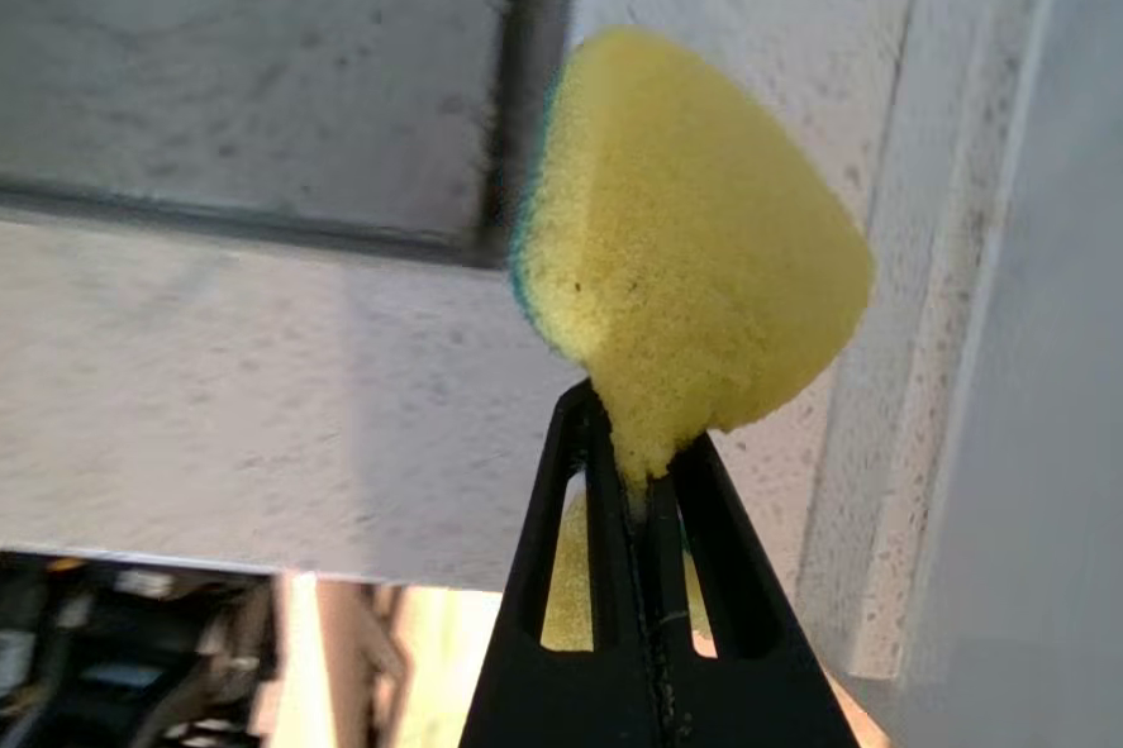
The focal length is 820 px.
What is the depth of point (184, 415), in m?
0.25
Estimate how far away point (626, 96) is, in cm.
10.8
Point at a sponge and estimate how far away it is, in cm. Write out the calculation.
Position in the image: (686, 253)
Edge pixels: (528, 316), (801, 153)
Size in the image = √((801 - 528)² + (316 - 153)²) = 318 px
Physical size ≈ 4.5 cm
Depth = focal length · physical size / size in the image = 820 · 4.5 / 318 = 11.6 cm
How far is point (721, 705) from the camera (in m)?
0.08
